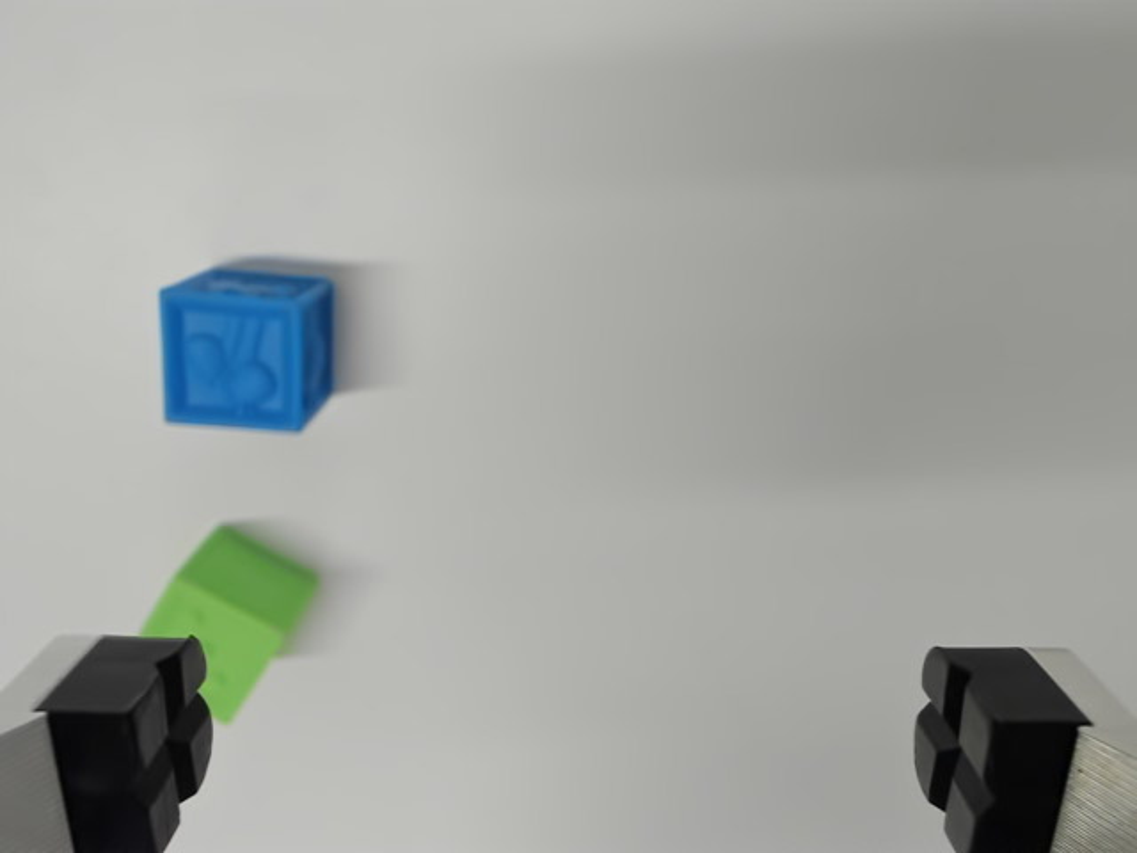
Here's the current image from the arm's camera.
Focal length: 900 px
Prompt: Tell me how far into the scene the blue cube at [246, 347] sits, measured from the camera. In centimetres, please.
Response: 35.6 centimetres.

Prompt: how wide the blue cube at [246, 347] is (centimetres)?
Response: Roughly 6.9 centimetres.

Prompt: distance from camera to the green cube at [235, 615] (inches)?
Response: Close to 15.3 inches.

